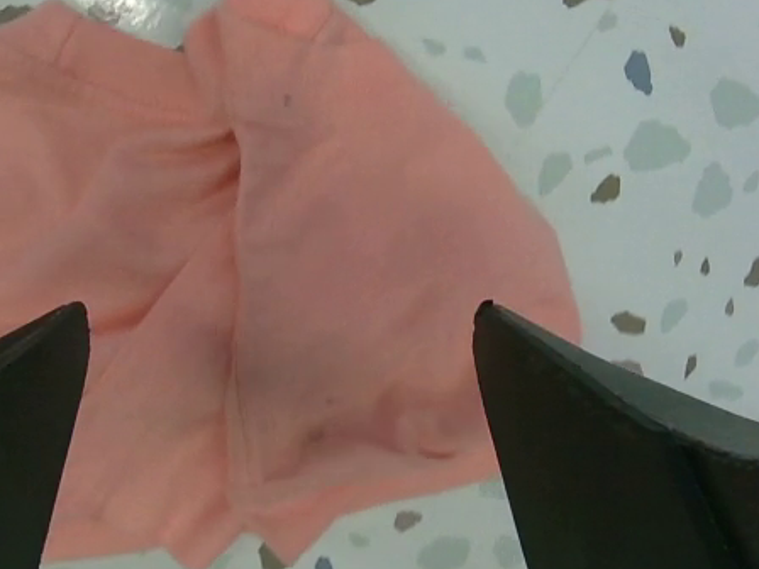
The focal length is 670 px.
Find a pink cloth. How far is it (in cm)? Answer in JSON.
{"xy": [280, 232], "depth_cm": 20.9}
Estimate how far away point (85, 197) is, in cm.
21.3
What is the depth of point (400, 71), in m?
0.21
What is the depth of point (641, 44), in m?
0.23
